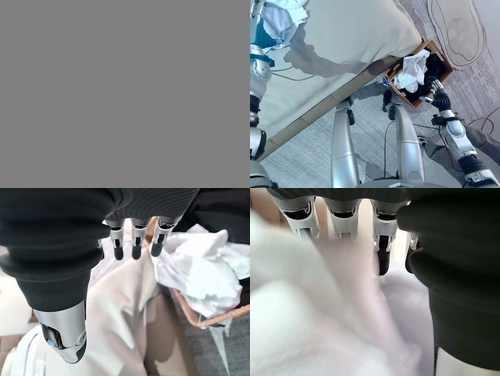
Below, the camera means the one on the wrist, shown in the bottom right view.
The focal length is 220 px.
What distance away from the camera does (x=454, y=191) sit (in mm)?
50

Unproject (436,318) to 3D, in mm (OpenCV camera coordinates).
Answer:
(15, 9, 52)

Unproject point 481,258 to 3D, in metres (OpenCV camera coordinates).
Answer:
(0.022, -0.005, 0.049)

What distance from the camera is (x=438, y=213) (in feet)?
0.174

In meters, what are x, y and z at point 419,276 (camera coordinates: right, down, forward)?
(0.011, -0.001, 0.057)

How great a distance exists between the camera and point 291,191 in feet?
0.287

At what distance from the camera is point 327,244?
0.107 m

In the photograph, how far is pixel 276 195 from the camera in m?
0.102

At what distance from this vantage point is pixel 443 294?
55mm

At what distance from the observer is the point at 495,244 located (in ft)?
0.146

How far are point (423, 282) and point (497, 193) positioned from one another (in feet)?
0.080

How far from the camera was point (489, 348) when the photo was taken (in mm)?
47

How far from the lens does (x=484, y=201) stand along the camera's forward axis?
0.047 metres
